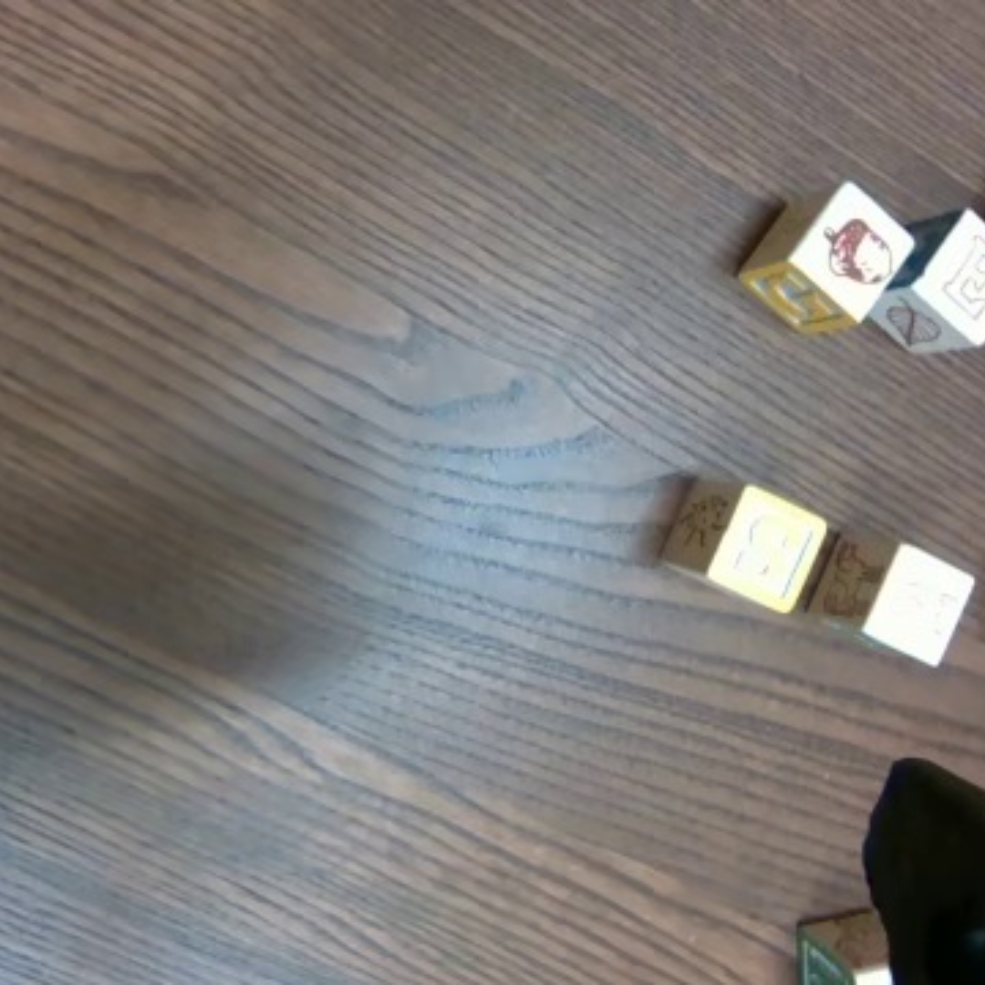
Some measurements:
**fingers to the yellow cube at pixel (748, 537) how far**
about 197mm

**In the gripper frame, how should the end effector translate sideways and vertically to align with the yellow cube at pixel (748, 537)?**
104mm to the right, 54mm down

